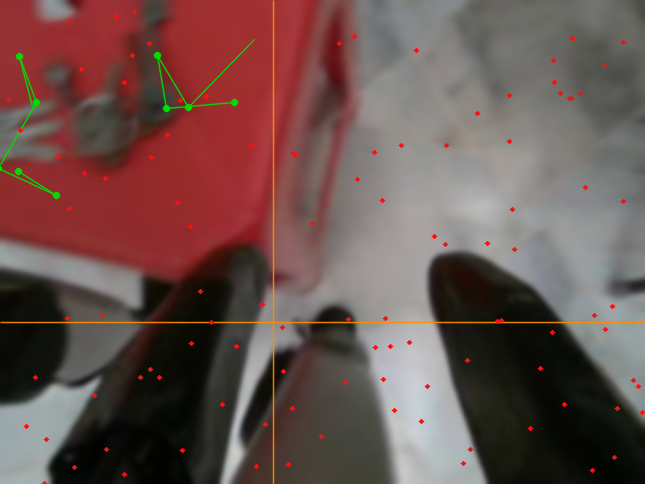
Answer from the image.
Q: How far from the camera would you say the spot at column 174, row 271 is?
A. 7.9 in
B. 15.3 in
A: A
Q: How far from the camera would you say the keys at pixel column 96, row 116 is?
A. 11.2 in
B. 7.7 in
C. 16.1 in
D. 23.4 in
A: B
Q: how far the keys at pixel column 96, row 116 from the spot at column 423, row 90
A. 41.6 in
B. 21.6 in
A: B
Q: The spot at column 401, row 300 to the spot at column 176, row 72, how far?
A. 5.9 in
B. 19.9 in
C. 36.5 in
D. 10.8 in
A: B
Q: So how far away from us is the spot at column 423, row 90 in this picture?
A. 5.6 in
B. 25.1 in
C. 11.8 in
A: B
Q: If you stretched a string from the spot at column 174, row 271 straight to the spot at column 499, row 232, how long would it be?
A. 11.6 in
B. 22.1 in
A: B
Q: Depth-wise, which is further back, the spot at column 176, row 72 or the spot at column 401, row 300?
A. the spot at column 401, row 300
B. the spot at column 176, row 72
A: A
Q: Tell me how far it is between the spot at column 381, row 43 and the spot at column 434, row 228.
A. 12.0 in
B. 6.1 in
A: A
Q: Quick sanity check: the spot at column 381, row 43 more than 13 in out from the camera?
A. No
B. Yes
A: B
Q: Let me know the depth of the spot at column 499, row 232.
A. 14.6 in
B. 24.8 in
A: B
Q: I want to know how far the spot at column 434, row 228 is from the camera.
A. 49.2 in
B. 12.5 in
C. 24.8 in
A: C
